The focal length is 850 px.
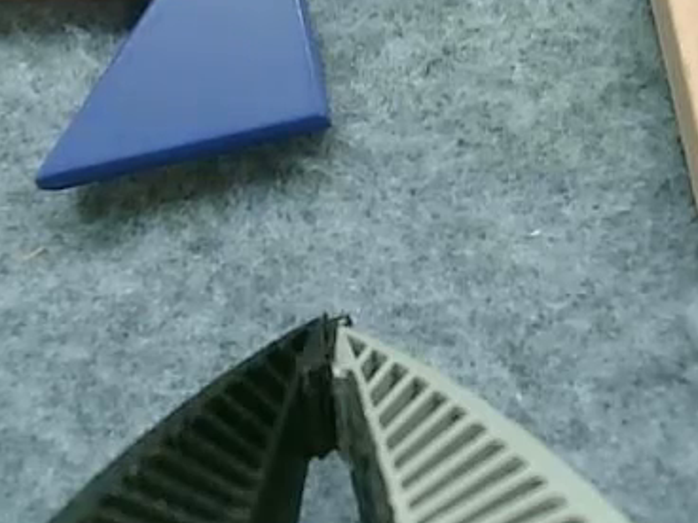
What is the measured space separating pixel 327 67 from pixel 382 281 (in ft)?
0.120

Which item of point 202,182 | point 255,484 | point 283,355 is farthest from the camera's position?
point 202,182

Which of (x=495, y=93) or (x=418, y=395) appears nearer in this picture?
(x=418, y=395)

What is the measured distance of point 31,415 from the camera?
0.478ft

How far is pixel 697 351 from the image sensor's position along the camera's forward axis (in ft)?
0.426

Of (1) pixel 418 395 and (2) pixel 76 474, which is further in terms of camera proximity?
(2) pixel 76 474

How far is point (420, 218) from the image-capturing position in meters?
0.137

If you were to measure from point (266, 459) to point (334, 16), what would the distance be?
0.247ft

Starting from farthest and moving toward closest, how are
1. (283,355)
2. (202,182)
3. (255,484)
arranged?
1. (202,182)
2. (283,355)
3. (255,484)

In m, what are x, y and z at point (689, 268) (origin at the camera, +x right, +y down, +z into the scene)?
(0.052, 0.001, 0.131)

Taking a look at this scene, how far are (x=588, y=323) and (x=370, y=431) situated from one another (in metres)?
0.047

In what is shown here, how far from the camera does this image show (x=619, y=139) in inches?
5.22

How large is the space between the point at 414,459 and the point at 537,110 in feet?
0.210

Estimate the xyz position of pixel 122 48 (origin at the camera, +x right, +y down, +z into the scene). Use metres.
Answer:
(-0.036, -0.034, 0.135)

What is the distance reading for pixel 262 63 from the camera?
13.2 cm

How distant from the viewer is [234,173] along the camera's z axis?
14.2 cm

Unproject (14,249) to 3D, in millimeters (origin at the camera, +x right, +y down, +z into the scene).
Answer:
(-56, -2, 147)

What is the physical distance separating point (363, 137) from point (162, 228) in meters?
0.037

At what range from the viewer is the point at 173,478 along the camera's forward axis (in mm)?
96

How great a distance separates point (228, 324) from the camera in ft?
0.463

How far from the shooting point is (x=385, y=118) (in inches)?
5.44

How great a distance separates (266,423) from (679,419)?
0.064m

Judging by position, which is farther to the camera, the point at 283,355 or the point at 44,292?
the point at 44,292
